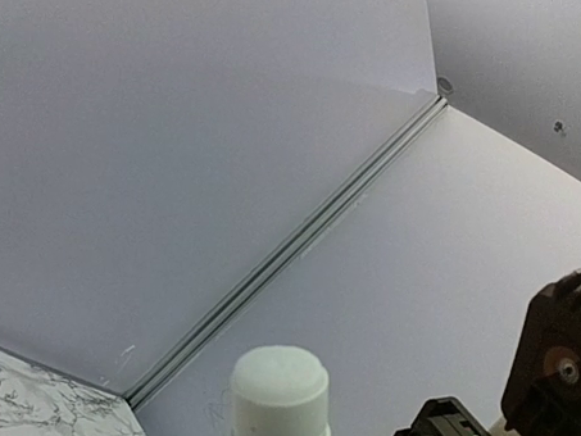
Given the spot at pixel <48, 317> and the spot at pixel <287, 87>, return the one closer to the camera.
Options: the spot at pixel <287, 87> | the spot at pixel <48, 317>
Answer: the spot at pixel <48, 317>
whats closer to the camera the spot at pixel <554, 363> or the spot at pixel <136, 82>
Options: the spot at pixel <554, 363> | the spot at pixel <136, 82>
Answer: the spot at pixel <554, 363>
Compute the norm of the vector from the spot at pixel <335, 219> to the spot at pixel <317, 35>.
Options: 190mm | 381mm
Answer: 381mm
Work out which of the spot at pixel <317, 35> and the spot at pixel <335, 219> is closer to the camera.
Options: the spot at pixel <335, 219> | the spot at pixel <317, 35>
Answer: the spot at pixel <317, 35>
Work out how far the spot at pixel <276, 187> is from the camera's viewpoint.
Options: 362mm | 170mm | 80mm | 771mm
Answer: 771mm
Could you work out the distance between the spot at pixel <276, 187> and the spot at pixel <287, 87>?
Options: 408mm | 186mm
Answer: 186mm
